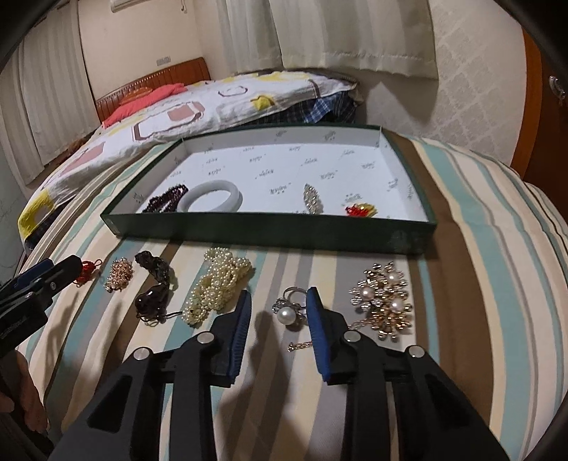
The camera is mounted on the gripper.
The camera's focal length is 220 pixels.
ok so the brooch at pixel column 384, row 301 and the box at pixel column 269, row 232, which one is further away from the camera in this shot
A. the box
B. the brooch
A
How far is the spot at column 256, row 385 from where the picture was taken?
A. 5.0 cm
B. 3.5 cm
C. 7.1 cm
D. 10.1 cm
D
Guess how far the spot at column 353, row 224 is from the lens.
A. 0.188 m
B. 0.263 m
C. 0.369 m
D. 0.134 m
D
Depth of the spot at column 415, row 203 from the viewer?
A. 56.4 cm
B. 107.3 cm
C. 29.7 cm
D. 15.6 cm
D
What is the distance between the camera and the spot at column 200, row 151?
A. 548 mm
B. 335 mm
B
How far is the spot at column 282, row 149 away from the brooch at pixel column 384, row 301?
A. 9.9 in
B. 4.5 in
A
